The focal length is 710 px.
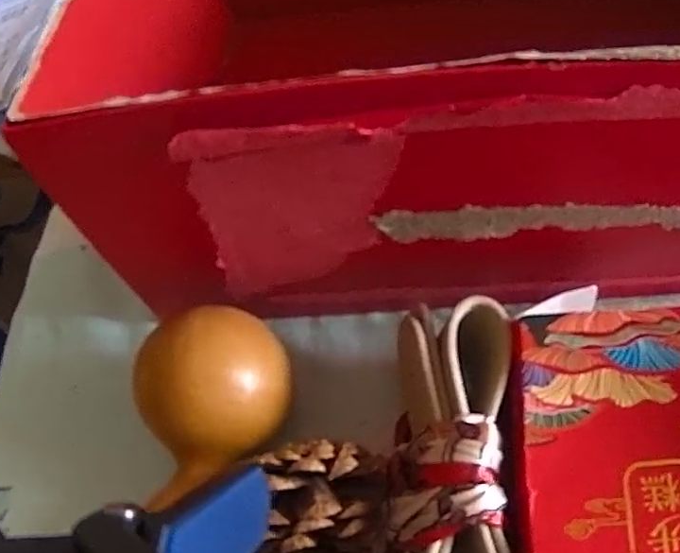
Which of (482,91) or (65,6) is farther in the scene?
(65,6)

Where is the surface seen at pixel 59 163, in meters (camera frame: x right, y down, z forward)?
(-0.085, -0.033, 0.198)

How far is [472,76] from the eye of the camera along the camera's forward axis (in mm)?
156

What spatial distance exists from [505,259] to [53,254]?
22.8 cm

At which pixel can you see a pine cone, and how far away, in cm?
[311, 486], 21.1 cm

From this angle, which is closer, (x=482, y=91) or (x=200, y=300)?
(x=482, y=91)

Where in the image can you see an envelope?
(646, 457)

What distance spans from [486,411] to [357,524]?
0.054 m

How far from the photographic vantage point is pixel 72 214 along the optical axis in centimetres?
22.1

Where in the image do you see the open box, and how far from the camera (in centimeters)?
[490, 202], 19.9 centimeters

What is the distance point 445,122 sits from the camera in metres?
0.170

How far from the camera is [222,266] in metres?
0.243

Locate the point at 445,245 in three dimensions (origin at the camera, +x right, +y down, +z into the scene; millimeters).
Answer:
(33, -10, 222)

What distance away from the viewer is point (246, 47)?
1.219 feet

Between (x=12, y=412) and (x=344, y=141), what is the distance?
216 millimetres

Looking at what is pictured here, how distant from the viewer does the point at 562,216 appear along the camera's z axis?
0.202 m

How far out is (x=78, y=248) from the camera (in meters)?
0.333

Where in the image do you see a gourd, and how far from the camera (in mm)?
[212,391], 224 mm

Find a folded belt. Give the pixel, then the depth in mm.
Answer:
(471, 429), 201 mm

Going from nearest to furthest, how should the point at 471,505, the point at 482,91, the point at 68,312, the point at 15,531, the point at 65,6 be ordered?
1. the point at 482,91
2. the point at 471,505
3. the point at 65,6
4. the point at 15,531
5. the point at 68,312

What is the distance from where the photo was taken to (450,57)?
33.2cm

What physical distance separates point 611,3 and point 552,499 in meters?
0.267
